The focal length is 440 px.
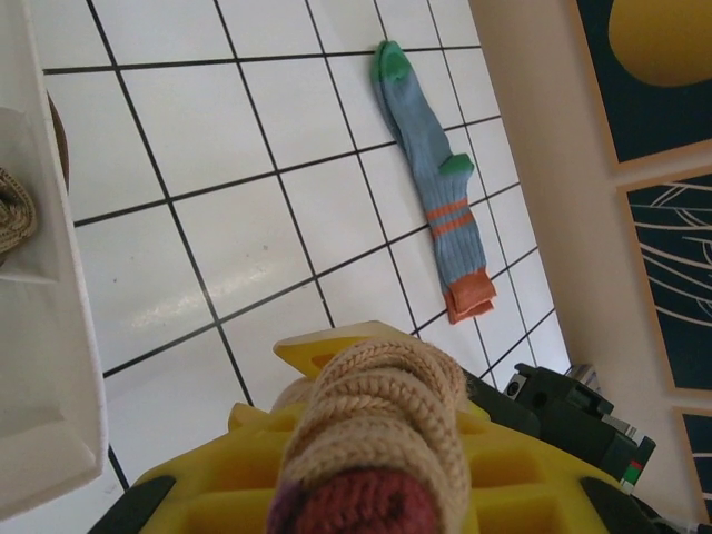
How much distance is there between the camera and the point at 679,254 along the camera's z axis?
0.595m

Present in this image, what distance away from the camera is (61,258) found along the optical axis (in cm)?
20.1

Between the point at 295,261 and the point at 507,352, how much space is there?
0.343 metres

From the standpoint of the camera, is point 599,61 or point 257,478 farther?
point 599,61

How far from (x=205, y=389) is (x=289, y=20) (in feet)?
1.121

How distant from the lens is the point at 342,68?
1.478ft

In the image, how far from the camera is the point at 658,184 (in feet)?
1.918

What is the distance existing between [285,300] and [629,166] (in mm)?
518

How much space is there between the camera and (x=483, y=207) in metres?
0.584

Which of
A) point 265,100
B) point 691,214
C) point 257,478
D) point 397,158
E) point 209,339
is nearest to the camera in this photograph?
point 257,478

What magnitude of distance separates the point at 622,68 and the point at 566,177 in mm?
157

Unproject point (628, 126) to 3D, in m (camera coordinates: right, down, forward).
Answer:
(0.368, -0.193, 0.585)

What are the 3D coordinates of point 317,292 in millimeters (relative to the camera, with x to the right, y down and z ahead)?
(-33, 21, 405)

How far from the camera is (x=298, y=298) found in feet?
1.286

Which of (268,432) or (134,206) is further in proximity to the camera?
(134,206)

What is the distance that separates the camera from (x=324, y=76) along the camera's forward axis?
1.426ft

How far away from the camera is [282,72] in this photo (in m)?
0.404
